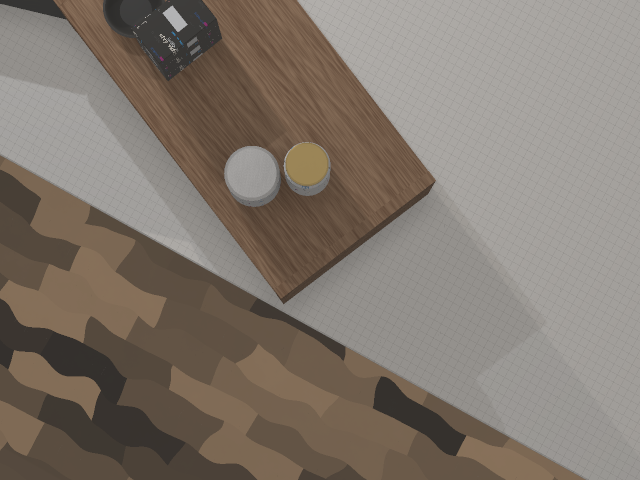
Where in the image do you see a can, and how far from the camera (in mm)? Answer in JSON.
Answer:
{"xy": [252, 176], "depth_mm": 2969}

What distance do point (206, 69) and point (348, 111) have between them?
20.5 cm

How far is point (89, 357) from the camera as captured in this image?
4.17 m

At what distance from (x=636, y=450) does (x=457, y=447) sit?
90.7 cm

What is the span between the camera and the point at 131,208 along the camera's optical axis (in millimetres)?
3306

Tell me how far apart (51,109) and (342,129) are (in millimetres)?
491

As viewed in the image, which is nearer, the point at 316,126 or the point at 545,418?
the point at 316,126

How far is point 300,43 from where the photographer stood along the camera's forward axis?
3.09 metres

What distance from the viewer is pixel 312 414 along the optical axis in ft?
13.67

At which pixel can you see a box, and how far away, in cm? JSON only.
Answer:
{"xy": [177, 34], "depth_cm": 291.9}

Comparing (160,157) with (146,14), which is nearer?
(146,14)

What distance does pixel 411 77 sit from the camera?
3318 mm

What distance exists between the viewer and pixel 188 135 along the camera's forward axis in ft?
10.12

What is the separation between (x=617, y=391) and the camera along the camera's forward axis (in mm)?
3289

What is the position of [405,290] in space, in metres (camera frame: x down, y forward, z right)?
(0.075, 3.298, 0.127)

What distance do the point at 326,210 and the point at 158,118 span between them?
26.6cm

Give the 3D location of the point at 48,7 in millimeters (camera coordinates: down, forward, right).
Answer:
(-338, 3239, -395)

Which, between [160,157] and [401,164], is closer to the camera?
[401,164]

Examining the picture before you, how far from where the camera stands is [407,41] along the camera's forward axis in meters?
3.32
